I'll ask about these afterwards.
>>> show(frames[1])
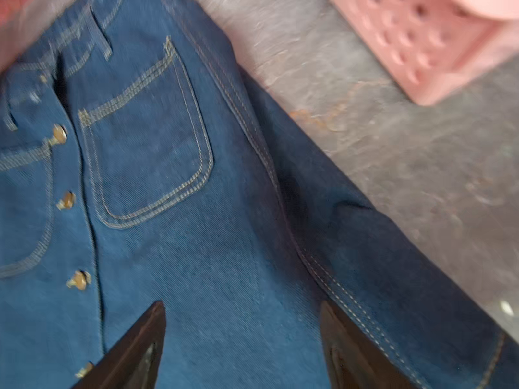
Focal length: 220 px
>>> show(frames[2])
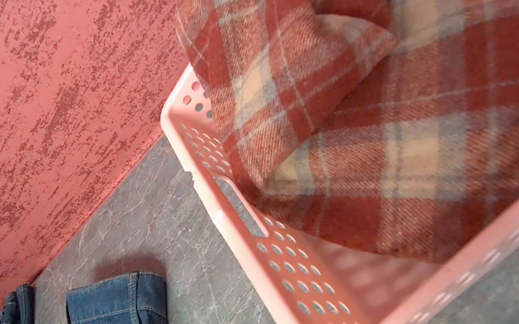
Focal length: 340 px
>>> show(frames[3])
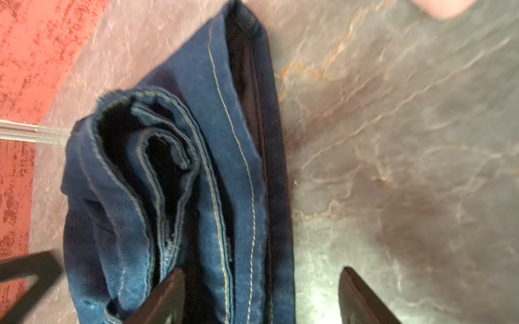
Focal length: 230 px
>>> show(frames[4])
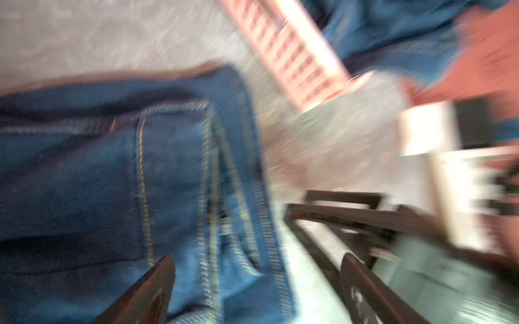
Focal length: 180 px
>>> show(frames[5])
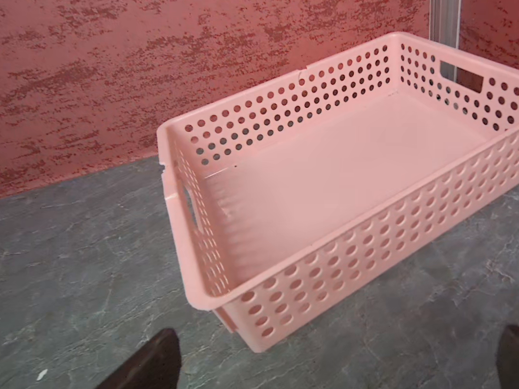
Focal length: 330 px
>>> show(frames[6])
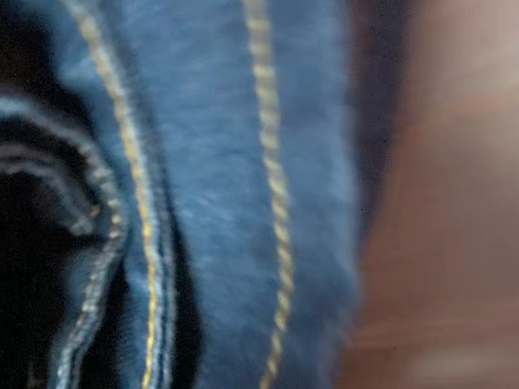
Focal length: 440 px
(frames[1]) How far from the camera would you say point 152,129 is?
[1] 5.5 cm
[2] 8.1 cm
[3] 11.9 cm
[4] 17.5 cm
4
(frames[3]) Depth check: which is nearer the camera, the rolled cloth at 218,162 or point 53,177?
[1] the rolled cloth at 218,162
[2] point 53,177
1
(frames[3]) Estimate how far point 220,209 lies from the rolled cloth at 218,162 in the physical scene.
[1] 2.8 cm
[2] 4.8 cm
1
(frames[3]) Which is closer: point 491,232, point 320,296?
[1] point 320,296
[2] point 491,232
2
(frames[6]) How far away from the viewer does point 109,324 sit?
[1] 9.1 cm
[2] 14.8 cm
1
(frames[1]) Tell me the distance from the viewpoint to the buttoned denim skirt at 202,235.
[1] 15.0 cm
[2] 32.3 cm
1
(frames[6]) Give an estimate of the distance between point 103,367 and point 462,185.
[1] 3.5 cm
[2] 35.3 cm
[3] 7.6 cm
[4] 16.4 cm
3
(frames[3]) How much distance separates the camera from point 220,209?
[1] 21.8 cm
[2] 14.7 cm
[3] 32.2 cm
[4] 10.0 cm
2
